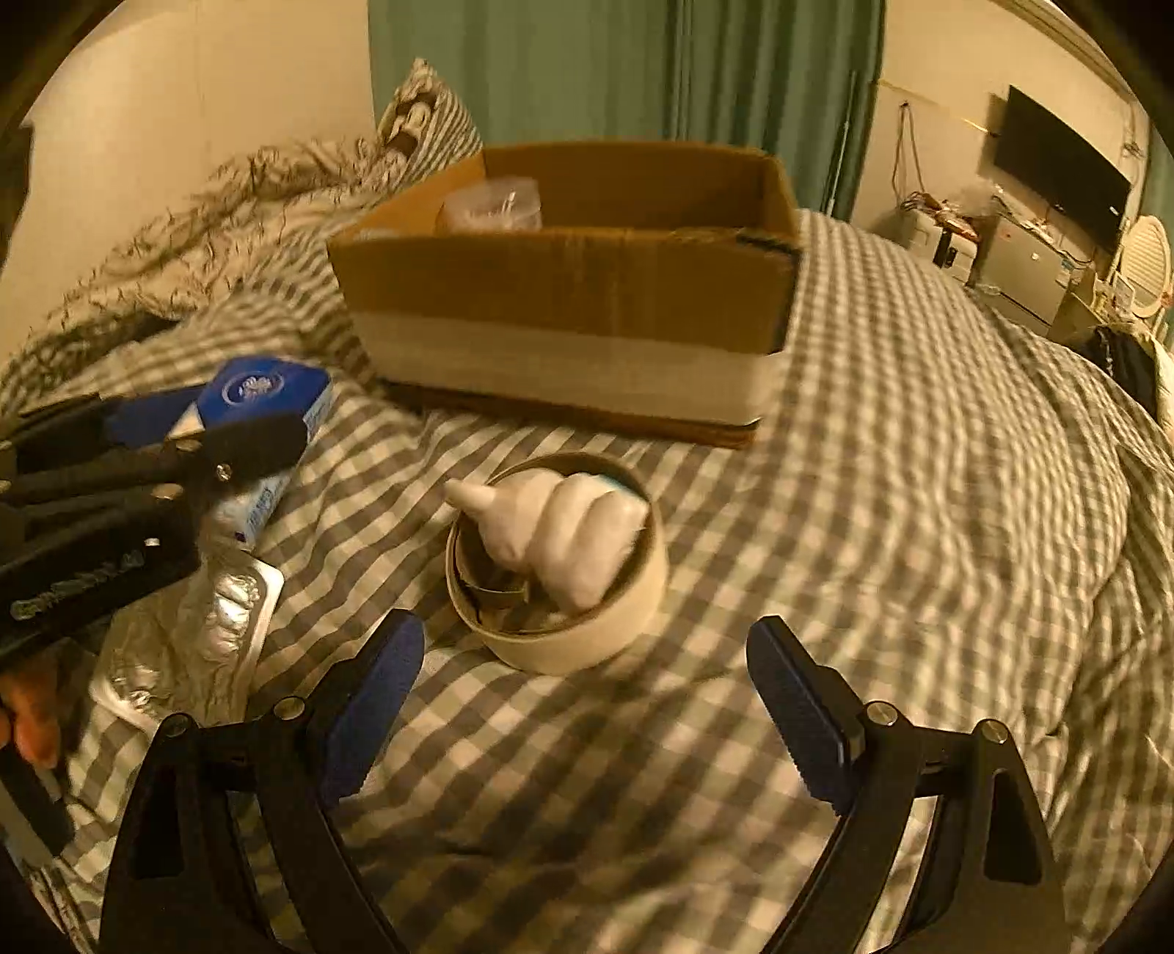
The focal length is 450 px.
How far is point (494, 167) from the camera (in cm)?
28.0
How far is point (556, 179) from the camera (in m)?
0.282
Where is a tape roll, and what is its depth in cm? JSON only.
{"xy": [483, 594], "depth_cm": 15.3}
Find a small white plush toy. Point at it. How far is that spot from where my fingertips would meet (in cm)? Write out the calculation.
Where the fingertips would meet: at (590, 618), depth ≈ 12.9 cm
Small white plush toy: at (569, 531), depth ≈ 14.3 cm
Forward = object depth − fingertip depth = 14.3 − 12.9 = 1.4 cm
Right of the fingertips ≈ -0.7 cm
Down from the fingertips ≈ -2.4 cm
Total distance = √(forward² + right² + down²) = √(1.4² + (-0.7)² + (-2.4)²) = 2.9 cm
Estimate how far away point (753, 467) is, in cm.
20.7
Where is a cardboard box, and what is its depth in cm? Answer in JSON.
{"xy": [646, 310], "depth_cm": 16.4}
